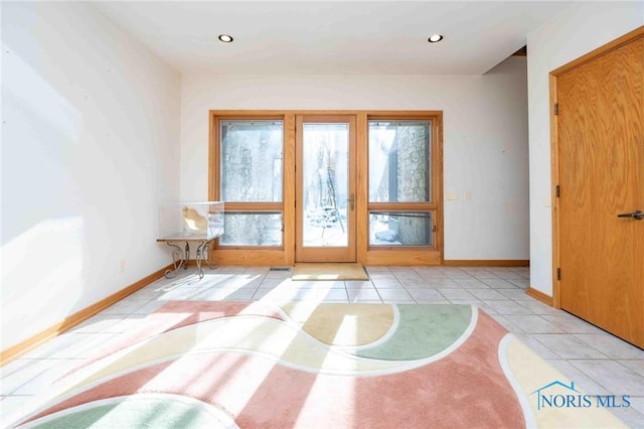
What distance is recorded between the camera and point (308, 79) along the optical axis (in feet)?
12.7

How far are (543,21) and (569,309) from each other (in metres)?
2.66

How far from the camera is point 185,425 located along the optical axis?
115 cm

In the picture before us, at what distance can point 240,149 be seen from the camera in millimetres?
4051

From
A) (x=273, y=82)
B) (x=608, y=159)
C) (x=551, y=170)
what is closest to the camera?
(x=608, y=159)

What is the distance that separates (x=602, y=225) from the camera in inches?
82.5

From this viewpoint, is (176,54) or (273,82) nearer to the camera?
(176,54)

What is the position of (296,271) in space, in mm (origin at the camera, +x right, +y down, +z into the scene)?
(-335, 742, 3584)

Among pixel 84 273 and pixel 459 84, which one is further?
pixel 459 84

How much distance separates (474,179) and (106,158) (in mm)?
4353

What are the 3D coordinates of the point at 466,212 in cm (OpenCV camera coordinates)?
(206, -2, 391)

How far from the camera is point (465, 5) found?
7.89 feet

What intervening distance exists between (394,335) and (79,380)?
1855mm

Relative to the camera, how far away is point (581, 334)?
6.53 ft

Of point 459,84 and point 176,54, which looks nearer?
point 176,54

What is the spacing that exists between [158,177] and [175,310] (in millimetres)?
1763

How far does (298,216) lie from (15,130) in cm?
283

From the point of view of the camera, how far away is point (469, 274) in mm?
3510

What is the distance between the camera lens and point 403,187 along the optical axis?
4031mm

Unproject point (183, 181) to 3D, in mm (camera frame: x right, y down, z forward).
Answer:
(-1956, -462, 3879)

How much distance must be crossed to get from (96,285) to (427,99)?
438 cm

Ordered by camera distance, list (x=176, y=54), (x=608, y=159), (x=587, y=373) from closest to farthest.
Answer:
(x=587, y=373), (x=608, y=159), (x=176, y=54)

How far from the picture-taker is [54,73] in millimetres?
1994
